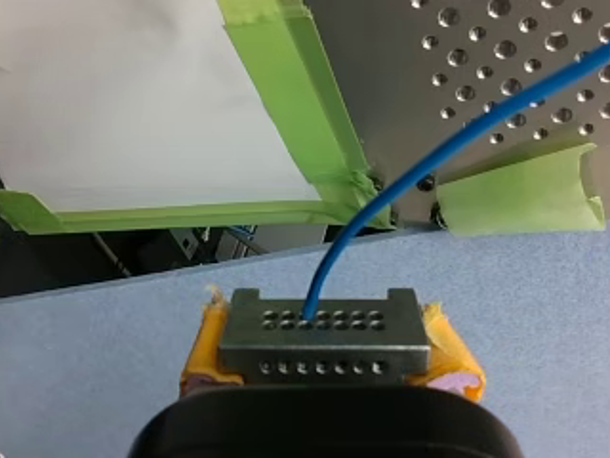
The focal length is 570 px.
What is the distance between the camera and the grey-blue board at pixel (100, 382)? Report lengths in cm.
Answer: around 50.3 cm
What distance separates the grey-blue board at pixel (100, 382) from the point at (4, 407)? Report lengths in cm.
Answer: around 12.7 cm
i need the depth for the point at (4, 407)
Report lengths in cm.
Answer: around 55.6 cm
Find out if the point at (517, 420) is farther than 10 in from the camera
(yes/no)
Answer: yes
